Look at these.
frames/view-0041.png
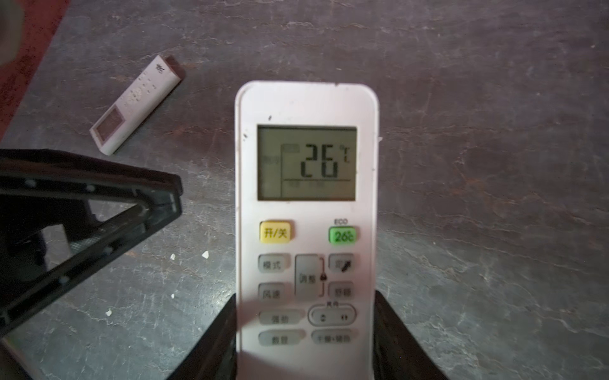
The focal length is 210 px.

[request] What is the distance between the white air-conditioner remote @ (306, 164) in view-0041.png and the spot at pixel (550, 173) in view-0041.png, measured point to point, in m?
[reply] As the crow flies, the white air-conditioner remote @ (306, 164) in view-0041.png to the spot at pixel (550, 173) in view-0041.png is 0.251 m.
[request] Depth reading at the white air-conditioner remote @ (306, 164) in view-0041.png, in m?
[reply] The image puts the white air-conditioner remote @ (306, 164) in view-0041.png at a depth of 0.080 m.
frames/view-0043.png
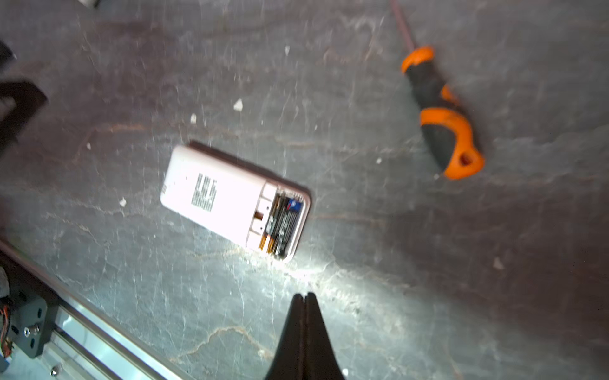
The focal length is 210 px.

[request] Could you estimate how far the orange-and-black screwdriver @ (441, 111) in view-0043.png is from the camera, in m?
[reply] From where the picture was taken, the orange-and-black screwdriver @ (441, 111) in view-0043.png is about 0.125 m away.
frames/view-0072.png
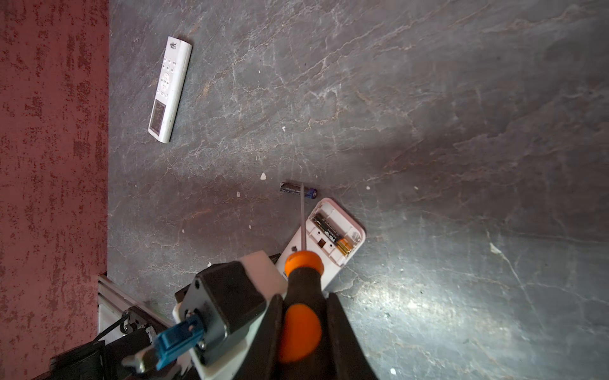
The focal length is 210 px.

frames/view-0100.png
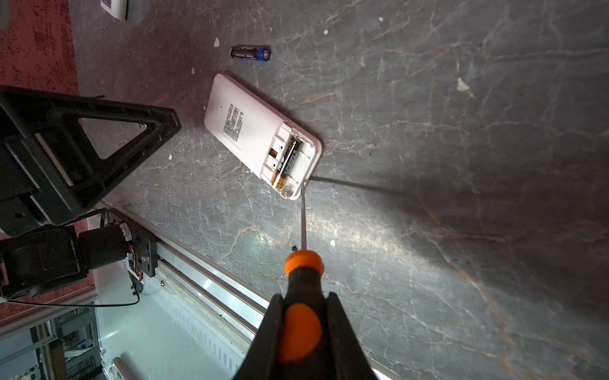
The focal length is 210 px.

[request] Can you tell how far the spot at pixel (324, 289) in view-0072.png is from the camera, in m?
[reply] The distance between the lens and the spot at pixel (324, 289) in view-0072.png is 0.217 m.
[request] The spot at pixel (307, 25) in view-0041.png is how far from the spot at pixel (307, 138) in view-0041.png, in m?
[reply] In the real scene, the spot at pixel (307, 138) in view-0041.png and the spot at pixel (307, 25) in view-0041.png are separated by 0.275 m, point to point.
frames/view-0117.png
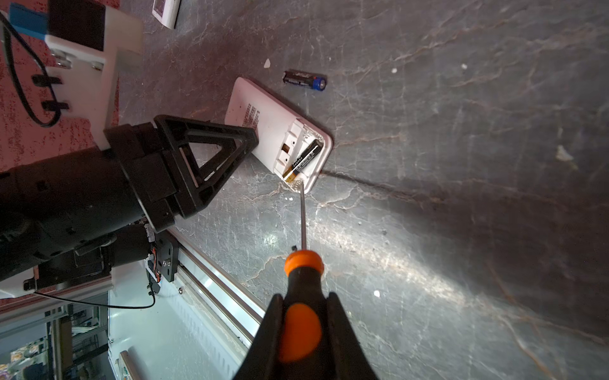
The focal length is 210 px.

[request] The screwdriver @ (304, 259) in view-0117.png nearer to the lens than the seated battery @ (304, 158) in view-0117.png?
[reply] yes
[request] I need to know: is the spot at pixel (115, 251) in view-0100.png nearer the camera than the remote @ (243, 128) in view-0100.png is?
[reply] no
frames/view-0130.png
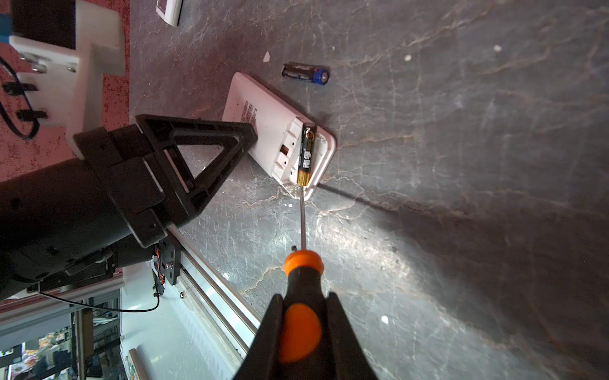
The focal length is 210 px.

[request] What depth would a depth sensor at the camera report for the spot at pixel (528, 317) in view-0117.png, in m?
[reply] The camera's distance to the spot at pixel (528, 317) in view-0117.png comes out to 0.111 m.
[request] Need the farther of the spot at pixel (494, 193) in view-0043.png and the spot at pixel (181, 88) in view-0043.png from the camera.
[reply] Out of the spot at pixel (494, 193) in view-0043.png and the spot at pixel (181, 88) in view-0043.png, the one further from the camera is the spot at pixel (181, 88) in view-0043.png.
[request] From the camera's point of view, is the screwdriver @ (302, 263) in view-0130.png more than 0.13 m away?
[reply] no
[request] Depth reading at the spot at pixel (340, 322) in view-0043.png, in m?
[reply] Along the camera's viewing axis, the spot at pixel (340, 322) in view-0043.png is 0.160 m out.
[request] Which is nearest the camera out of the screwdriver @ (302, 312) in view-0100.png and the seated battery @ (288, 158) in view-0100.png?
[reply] Comparing the screwdriver @ (302, 312) in view-0100.png and the seated battery @ (288, 158) in view-0100.png, the smaller distance from the camera belongs to the screwdriver.
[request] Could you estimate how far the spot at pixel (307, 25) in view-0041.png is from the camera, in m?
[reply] Seen from the camera, the spot at pixel (307, 25) in view-0041.png lies at a depth of 0.285 m.
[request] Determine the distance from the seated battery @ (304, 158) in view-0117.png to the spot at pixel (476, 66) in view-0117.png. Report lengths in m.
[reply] The distance of the seated battery @ (304, 158) in view-0117.png from the spot at pixel (476, 66) in view-0117.png is about 0.119 m.
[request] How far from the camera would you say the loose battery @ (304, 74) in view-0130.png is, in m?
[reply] Seen from the camera, the loose battery @ (304, 74) in view-0130.png lies at a depth of 0.157 m.
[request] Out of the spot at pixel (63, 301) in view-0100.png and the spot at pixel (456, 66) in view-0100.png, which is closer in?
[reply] Comparing the spot at pixel (63, 301) in view-0100.png with the spot at pixel (456, 66) in view-0100.png, the nearer to the camera is the spot at pixel (456, 66) in view-0100.png.
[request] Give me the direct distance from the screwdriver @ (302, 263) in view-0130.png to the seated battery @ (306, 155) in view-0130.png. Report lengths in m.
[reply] distance from the screwdriver @ (302, 263) in view-0130.png to the seated battery @ (306, 155) in view-0130.png is roughly 0.078 m
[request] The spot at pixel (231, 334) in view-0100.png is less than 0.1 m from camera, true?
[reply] no
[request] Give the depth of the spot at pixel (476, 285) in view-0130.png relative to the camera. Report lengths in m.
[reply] From where the picture was taken, the spot at pixel (476, 285) in view-0130.png is about 0.105 m away.
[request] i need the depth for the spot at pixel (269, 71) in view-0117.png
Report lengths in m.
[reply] The depth of the spot at pixel (269, 71) in view-0117.png is 0.213 m.
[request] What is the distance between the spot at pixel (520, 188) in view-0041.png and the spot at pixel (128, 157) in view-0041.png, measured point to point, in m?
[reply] The actual distance between the spot at pixel (520, 188) in view-0041.png and the spot at pixel (128, 157) in view-0041.png is close to 0.481 m.
